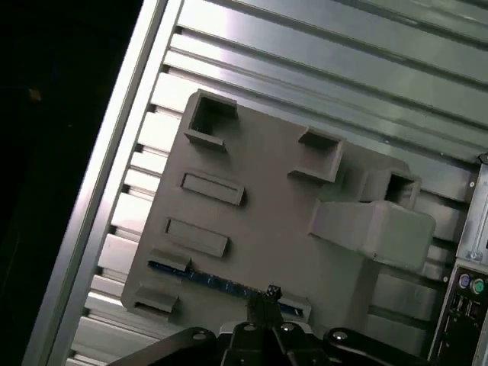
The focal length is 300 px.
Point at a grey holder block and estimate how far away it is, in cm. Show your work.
Pixel: (390, 234)
Endpoints: (363, 254), (380, 201)
Span in pixels = √((380 − 363)² + (254 − 201)²) = 56 px
Physical span ≈ 2.6 cm
Distance from the camera = focal length × physical span ÷ span in pixels = 300 × 2.6 ÷ 56 = 13.9 cm
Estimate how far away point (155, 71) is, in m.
0.285
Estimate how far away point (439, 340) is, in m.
0.264
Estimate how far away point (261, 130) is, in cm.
27.8
